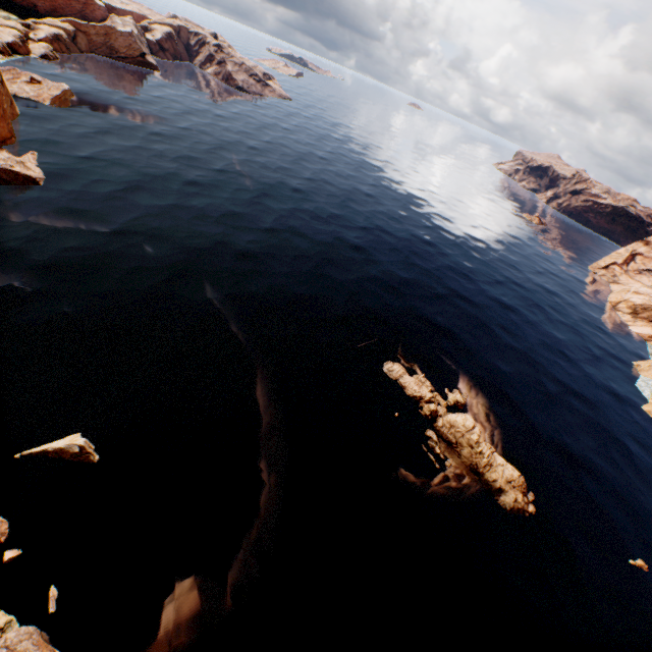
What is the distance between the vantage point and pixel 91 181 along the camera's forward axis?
4328 centimetres

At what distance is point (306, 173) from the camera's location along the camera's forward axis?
72.9m

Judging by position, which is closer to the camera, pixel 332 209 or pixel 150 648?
pixel 150 648

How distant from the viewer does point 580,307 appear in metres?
67.1

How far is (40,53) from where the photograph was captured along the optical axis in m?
72.1

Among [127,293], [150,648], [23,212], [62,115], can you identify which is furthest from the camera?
[62,115]

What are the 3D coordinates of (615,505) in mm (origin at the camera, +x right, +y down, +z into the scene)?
(28089, 17426, 31594)

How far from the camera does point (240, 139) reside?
75.9 m

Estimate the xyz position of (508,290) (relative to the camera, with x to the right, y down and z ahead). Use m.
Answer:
(34.46, -6.62, 61.44)

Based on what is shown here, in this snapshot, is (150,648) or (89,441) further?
(89,441)

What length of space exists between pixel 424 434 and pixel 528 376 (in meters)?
21.7

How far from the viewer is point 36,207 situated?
118 ft

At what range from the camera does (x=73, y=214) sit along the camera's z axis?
122ft

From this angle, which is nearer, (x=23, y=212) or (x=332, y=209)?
(x=23, y=212)

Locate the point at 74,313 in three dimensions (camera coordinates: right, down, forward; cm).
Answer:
(-2150, -109, 2791)

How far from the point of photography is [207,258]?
39.3 m

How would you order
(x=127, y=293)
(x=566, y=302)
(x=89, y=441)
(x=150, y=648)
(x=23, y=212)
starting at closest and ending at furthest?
(x=150, y=648) < (x=89, y=441) < (x=127, y=293) < (x=23, y=212) < (x=566, y=302)

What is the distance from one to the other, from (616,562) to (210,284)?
1778 inches

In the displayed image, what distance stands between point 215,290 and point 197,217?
15877mm

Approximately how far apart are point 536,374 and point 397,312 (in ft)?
66.8

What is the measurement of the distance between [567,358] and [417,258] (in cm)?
2823

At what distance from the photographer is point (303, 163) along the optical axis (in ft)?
254

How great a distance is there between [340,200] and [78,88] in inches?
2282
